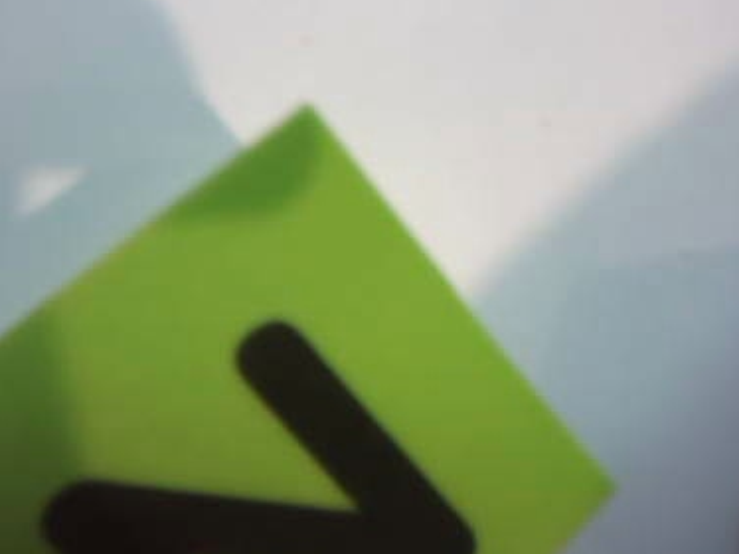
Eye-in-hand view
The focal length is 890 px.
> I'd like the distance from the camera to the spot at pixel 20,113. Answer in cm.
12.2 centimetres.
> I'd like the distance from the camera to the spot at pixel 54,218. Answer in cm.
12.4 centimetres.
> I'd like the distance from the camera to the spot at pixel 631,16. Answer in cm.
14.4 centimetres.
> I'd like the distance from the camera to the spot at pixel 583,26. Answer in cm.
14.2 centimetres.
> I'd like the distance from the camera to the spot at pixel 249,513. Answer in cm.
8.1 centimetres.
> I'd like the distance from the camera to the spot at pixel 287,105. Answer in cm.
13.1 centimetres.
